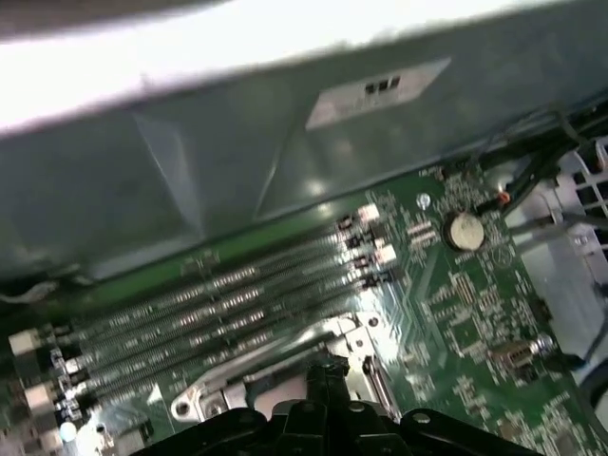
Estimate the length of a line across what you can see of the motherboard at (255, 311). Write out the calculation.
Actual span ~ 25.2 cm
Edge pixels: (30, 311), (546, 311)
Apparent span = 546 - 30 = 516 px
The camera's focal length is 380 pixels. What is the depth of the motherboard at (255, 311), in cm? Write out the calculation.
Depth = focal length * actual span / apparent span = 380 * 25.2 / 516 = 18.6 cm
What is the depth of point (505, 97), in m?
0.13
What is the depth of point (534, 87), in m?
0.13
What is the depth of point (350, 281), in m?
0.18
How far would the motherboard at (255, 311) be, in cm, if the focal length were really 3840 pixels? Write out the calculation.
Depth = focal length * actual span / apparent span = 3840 * 25.2 / 516 = 187.5 cm
